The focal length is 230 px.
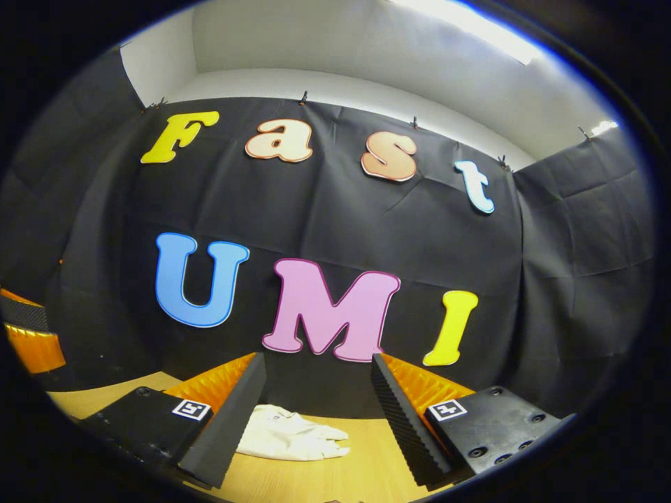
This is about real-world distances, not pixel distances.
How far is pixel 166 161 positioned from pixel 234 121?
31.3cm

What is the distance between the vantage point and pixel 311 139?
2.405 ft

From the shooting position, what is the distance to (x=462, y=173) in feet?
2.691

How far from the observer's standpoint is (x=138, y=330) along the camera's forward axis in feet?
1.623

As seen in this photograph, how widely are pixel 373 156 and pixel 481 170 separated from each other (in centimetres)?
59.6

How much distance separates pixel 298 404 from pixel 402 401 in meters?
0.706

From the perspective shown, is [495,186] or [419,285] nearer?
[419,285]

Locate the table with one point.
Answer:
(352, 471)

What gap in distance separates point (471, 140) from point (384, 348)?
4.906 feet

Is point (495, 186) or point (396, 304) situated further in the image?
point (495, 186)

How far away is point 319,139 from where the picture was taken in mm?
738

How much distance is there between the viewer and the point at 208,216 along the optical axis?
0.586m

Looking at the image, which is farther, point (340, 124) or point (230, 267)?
point (340, 124)

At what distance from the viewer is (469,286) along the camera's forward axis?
0.675 meters

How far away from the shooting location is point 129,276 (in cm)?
50.1

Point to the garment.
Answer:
[290, 441]

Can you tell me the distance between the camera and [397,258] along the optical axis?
0.655 m

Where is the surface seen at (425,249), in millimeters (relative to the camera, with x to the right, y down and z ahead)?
(288, -10, 677)

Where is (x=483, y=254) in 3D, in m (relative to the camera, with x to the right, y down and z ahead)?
(0.560, 0.009, 0.713)
